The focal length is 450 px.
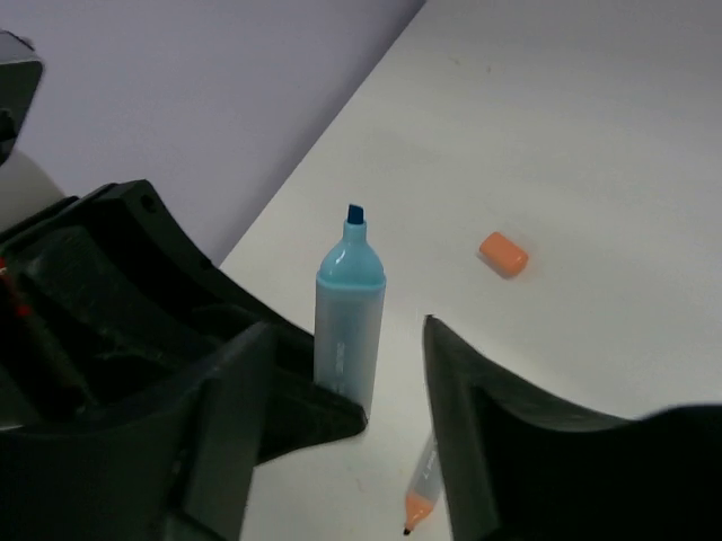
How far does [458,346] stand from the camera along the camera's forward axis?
117 mm

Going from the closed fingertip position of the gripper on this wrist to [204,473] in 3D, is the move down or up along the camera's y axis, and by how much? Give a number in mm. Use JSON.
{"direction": "down", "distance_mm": 20}

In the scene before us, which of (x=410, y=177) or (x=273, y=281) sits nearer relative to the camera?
(x=410, y=177)

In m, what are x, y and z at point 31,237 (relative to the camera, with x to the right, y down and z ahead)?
(-0.098, -0.011, 0.131)

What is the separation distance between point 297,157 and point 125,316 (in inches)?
20.87

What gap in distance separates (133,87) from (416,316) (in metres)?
0.383

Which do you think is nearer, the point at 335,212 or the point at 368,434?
the point at 368,434

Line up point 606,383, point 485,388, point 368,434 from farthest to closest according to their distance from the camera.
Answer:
point 368,434 > point 606,383 > point 485,388

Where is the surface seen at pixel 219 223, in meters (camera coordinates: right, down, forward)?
(-0.194, -0.068, 0.602)

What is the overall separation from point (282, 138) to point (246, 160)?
0.060 meters

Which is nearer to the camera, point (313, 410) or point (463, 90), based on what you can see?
point (313, 410)

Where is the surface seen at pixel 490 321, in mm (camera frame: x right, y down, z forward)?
(107, 41, 376)

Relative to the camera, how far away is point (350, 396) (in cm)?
16.6

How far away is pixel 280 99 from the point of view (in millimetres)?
579

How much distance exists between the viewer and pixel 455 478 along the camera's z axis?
102 millimetres

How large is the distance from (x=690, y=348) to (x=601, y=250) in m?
0.095

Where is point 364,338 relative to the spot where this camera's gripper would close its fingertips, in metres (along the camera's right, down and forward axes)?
(0.006, 0.003, 0.005)

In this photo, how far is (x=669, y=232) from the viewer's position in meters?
0.334

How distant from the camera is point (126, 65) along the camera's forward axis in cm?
45.8

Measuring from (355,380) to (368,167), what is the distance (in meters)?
0.410

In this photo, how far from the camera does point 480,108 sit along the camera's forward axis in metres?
0.486

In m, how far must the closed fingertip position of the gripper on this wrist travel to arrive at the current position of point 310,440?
0.050

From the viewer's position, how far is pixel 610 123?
398 millimetres

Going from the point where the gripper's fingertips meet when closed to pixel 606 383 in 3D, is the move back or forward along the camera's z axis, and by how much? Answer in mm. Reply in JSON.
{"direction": "forward", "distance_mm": 163}

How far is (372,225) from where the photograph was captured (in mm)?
491

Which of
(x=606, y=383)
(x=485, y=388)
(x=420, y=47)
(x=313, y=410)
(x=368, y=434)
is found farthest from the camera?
(x=420, y=47)

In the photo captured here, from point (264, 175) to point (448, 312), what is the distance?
344 millimetres
